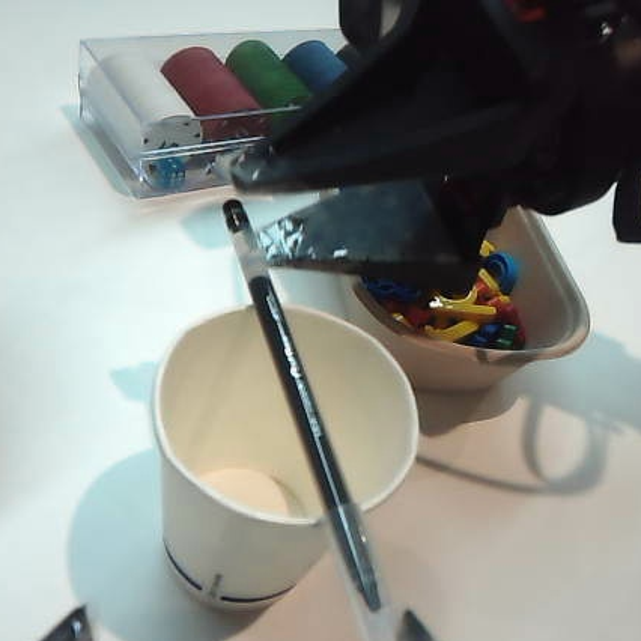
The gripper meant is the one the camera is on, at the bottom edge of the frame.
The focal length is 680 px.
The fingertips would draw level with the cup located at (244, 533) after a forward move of 6.4 centimeters.
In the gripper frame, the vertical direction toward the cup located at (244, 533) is down.
